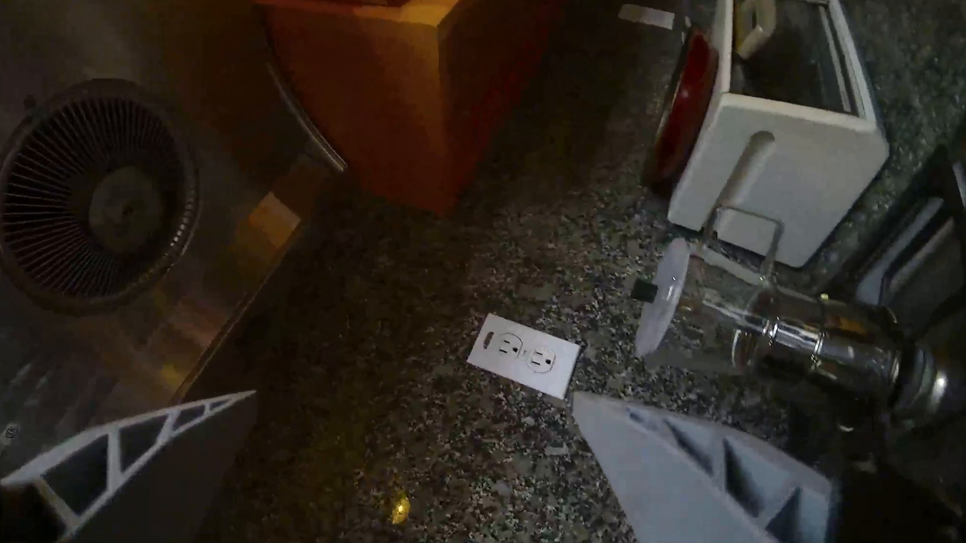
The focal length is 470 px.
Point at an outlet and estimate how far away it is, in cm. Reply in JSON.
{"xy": [524, 354], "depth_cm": 53.3}
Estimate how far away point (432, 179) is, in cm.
61.1
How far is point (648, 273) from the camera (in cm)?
57.8
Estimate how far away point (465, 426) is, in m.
0.497
